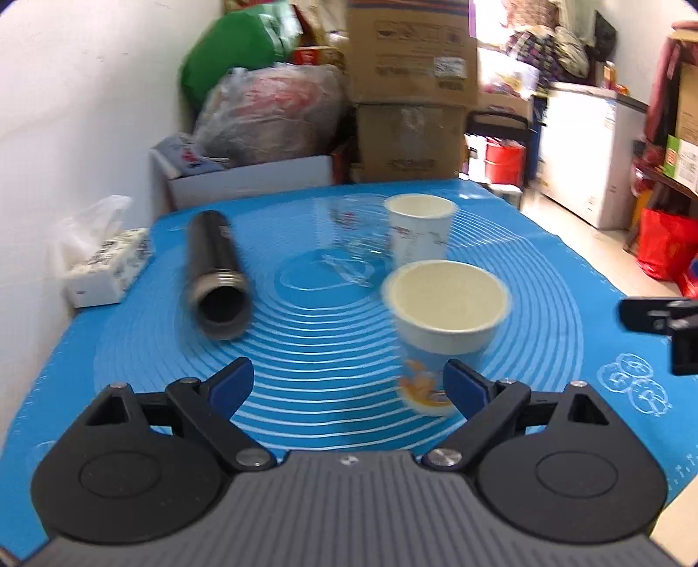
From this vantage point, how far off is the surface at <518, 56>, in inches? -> 64.3 in.
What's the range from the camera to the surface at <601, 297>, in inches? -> It's 11.3 in away.
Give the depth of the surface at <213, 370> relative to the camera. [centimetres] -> Looks like 24.8 cm.
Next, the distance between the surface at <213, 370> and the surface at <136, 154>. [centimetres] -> Somewhere around 52.3 cm.
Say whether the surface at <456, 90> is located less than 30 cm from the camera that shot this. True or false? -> false
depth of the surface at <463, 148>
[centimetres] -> That's 67.8 cm.
